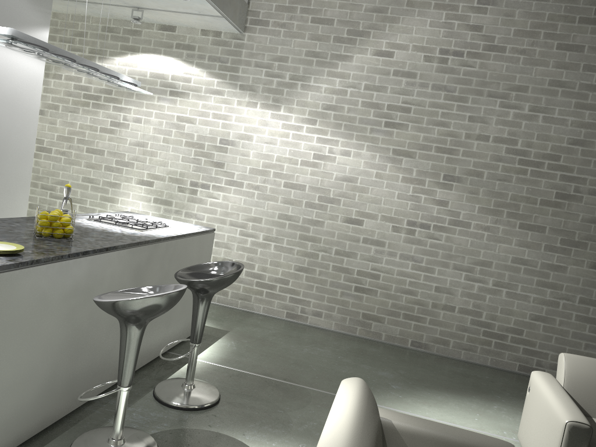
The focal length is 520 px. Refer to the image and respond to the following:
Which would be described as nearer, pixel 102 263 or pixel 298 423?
pixel 102 263

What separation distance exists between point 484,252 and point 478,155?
0.97 meters

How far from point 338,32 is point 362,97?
0.73 meters

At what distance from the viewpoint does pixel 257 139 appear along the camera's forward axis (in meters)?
5.62

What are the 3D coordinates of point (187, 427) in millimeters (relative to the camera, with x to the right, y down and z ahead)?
(-658, 1211, 3065)

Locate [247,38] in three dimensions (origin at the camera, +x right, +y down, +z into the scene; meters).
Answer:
(-0.55, -2.01, 5.59)

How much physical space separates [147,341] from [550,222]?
12.7 feet

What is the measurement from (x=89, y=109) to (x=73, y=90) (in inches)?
12.0

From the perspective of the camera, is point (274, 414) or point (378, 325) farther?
point (378, 325)

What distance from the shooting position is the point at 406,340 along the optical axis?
17.7 feet

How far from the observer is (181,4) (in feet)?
16.2

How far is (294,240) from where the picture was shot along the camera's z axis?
5595 mm

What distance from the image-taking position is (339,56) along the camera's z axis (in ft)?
17.7

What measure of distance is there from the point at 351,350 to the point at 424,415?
1300 mm

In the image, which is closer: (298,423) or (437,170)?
(298,423)

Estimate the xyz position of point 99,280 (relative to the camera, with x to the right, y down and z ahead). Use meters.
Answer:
(-1.16, 0.34, 3.02)

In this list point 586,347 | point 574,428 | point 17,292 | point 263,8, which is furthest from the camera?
point 263,8

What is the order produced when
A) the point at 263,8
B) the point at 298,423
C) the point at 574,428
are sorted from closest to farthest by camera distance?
the point at 574,428, the point at 298,423, the point at 263,8

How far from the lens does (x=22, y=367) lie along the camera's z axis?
2504mm

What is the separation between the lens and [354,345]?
519 cm

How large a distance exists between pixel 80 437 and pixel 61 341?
0.51 metres

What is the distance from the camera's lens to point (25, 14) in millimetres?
4550

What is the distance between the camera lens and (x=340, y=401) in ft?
6.90
